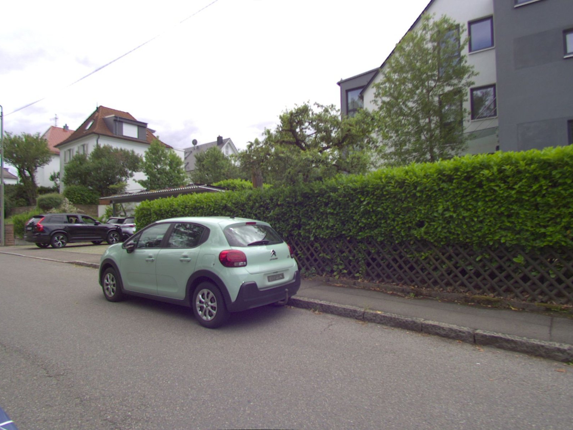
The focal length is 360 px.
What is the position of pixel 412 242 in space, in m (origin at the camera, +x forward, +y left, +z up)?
(6.56, -2.23, -0.47)

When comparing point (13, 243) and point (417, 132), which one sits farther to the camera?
point (13, 243)

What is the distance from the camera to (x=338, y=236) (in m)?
7.40

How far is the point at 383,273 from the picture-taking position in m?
6.80

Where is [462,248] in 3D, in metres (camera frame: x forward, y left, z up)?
(6.04, -2.85, -0.53)

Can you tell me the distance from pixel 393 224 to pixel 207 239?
11.8ft

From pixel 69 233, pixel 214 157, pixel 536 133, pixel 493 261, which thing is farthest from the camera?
pixel 214 157

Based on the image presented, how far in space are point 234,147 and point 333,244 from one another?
2036 inches

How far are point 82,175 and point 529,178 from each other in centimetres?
3075

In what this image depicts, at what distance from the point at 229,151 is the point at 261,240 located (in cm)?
5295

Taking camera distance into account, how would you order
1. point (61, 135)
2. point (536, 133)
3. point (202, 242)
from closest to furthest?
point (202, 242) → point (536, 133) → point (61, 135)

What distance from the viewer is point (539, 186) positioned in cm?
547

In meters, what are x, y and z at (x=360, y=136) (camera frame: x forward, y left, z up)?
(9.54, -1.93, 2.01)

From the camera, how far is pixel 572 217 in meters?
5.25

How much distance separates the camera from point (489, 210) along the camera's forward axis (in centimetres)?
577

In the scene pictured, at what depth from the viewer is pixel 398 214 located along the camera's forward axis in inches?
267

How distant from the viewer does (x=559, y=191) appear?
17.5ft

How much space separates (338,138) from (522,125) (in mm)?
7352

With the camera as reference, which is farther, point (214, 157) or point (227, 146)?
point (227, 146)

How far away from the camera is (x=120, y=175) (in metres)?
32.3

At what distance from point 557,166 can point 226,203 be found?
6679mm

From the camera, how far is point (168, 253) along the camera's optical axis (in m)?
5.17

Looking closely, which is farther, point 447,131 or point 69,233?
point 69,233
